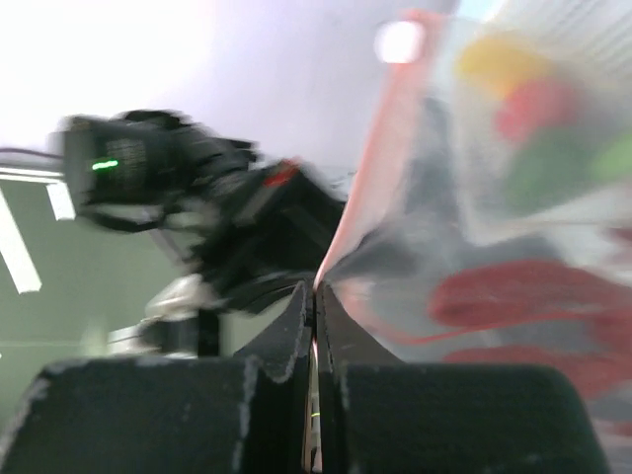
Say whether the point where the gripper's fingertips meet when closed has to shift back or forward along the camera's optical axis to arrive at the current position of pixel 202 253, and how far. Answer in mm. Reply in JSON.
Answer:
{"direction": "forward", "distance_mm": 81}

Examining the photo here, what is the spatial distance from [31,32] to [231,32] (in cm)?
35.1

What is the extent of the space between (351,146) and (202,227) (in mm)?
748

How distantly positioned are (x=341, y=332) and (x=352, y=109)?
0.849m

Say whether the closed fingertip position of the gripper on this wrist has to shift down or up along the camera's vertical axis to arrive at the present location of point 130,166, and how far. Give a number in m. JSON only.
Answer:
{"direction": "up", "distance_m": 0.059}

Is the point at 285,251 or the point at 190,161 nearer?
the point at 285,251

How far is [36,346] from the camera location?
930mm

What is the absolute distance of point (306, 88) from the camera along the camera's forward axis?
828 mm

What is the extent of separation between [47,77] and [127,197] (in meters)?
0.695

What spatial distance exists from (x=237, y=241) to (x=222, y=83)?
0.660m

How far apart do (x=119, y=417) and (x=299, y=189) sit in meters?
0.204

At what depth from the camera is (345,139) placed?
928 mm

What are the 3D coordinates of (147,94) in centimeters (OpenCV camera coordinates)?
(-35.1, -28.9, 78.2)

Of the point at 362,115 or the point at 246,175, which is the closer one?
the point at 246,175

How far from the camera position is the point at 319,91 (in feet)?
2.743

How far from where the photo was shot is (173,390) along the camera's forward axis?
0.105ft

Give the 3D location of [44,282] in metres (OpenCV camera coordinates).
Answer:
(-0.631, 0.110, 0.874)

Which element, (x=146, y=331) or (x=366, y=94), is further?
(x=366, y=94)

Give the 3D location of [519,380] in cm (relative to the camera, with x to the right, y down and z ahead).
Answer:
(1.7, 1.2, 3.2)

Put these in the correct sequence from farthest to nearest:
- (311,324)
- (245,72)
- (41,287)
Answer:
(41,287)
(245,72)
(311,324)

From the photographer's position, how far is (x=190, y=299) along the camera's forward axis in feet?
0.811

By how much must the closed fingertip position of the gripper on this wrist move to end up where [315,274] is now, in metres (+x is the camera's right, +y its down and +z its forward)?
(-0.001, 0.007, 0.084)

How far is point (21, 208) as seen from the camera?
79.9 cm

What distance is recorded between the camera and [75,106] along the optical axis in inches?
30.32

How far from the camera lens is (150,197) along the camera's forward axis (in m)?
0.248

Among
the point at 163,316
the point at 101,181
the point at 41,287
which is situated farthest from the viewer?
the point at 41,287

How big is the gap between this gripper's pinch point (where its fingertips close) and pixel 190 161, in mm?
162
